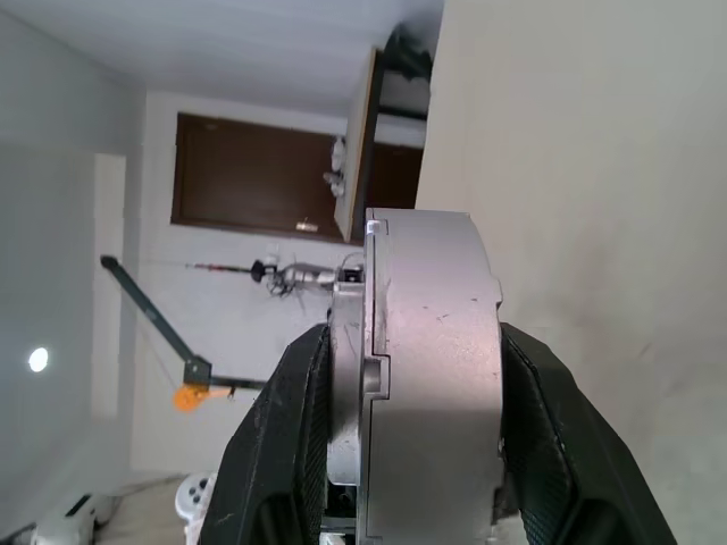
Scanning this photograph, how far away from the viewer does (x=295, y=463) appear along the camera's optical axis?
6.4 centimetres

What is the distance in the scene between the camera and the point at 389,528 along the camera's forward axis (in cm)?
7.8

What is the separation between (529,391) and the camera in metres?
0.075

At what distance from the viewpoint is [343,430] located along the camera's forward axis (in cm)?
8.7

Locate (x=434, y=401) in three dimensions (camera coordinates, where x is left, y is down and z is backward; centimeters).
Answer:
(-1.3, 2.2, -7.6)

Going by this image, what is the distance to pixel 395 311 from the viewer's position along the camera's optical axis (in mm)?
81

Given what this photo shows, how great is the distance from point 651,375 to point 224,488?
19.1 centimetres

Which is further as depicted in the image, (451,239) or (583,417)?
(451,239)

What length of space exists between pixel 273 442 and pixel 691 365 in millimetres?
176

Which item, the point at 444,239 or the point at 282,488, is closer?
the point at 282,488

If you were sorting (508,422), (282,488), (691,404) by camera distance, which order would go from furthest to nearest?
(691,404) > (508,422) > (282,488)

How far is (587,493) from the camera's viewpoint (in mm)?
61

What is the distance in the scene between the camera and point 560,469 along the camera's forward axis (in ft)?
0.210

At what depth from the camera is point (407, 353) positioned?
0.078 m

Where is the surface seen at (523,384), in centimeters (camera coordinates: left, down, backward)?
(-2.9, 2.0, -7.8)

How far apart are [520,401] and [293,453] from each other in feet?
0.132

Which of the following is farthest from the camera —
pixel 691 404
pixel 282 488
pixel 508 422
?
pixel 691 404

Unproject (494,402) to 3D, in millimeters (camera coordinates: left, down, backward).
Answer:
(-23, 23, -76)

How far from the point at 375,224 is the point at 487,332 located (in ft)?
0.113

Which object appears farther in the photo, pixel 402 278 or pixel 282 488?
pixel 402 278

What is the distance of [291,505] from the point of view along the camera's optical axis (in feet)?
0.202

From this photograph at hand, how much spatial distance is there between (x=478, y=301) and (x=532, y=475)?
0.099 feet

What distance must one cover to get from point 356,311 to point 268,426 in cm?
3.0
